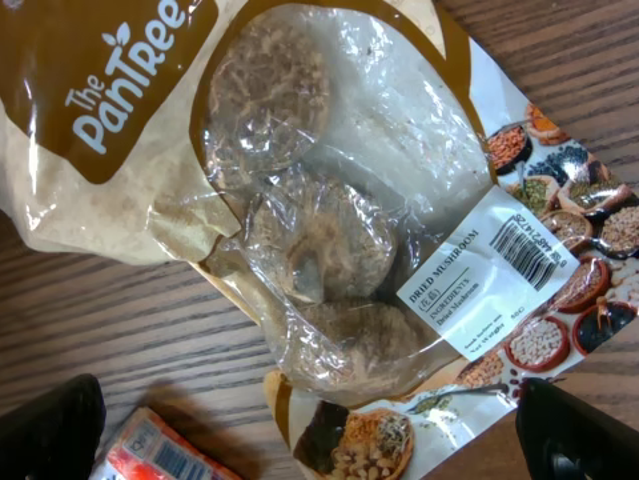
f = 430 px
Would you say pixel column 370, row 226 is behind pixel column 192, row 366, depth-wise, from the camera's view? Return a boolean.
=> false
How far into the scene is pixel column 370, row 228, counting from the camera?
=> 5.4 in
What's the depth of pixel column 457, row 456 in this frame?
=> 7.8 in
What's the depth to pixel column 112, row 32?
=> 5.3 in
